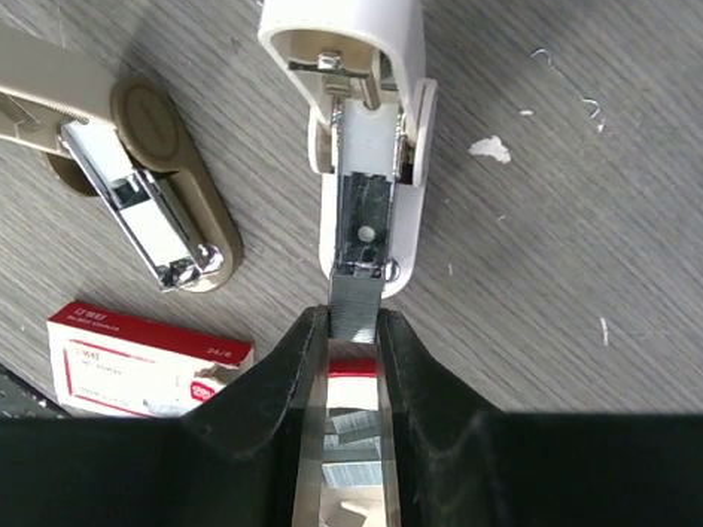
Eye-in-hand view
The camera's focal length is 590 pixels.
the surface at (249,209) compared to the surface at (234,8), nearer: The surface at (234,8)
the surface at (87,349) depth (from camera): 20 centimeters
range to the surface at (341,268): 14 centimeters
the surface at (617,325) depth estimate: 17 centimeters
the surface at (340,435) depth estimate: 20 centimeters
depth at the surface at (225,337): 20 centimeters
